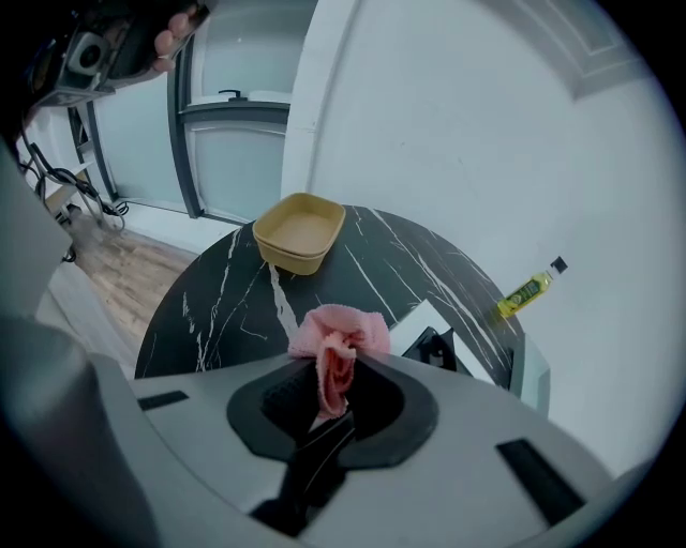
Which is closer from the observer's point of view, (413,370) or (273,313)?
(413,370)

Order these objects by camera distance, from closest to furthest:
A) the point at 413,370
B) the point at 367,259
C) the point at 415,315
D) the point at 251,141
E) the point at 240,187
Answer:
the point at 413,370
the point at 415,315
the point at 367,259
the point at 251,141
the point at 240,187

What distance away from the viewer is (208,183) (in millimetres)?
949

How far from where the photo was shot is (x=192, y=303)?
171 millimetres

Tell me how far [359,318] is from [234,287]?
19.3 centimetres

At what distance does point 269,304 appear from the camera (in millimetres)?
206

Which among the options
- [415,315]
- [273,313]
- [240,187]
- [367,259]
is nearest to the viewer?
[415,315]

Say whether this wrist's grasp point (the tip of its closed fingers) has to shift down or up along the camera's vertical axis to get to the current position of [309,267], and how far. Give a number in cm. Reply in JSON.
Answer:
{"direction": "up", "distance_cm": 5.8}

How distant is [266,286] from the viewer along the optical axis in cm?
22.2

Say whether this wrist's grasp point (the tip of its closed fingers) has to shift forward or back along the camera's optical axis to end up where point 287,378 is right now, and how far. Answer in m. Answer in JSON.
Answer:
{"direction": "back", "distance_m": 0.042}

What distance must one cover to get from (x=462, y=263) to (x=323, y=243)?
0.42m

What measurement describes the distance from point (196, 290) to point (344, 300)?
0.22 meters

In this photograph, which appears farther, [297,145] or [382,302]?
[297,145]

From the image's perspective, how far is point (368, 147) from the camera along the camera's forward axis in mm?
515

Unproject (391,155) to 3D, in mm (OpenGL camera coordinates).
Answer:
(196, 436, -525)

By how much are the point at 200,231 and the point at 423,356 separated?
153.9 cm

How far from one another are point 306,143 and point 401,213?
0.49m

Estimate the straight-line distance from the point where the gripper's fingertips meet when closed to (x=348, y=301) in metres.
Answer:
0.14

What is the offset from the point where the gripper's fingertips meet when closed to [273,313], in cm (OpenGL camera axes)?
(-8.0, -0.3, -9.3)

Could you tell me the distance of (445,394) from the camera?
0.05 metres

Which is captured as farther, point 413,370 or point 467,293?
point 467,293

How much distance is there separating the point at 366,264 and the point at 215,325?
0.841ft

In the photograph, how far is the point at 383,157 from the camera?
0.54 meters

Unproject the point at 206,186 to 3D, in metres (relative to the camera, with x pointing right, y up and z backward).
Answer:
(-1.047, 0.655, -0.969)

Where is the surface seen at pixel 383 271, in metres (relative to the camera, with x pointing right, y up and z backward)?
(0.082, -0.002, -0.304)

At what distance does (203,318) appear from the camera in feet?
0.54

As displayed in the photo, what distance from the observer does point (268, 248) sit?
0.22 m
